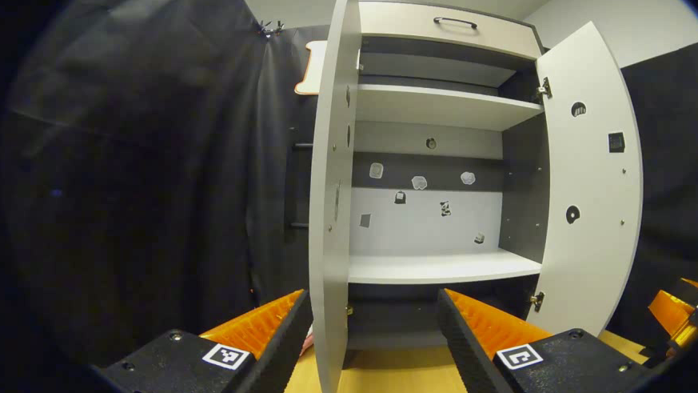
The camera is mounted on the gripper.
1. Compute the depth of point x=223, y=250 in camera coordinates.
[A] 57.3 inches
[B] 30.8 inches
B
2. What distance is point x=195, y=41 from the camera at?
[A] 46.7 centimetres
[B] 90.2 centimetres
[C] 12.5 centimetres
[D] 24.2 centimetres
A
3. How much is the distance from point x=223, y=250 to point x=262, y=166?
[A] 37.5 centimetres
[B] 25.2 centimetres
A
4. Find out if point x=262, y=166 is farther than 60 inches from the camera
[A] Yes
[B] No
B
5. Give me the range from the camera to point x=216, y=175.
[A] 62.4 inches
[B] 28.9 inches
B
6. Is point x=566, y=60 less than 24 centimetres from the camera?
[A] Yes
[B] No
B
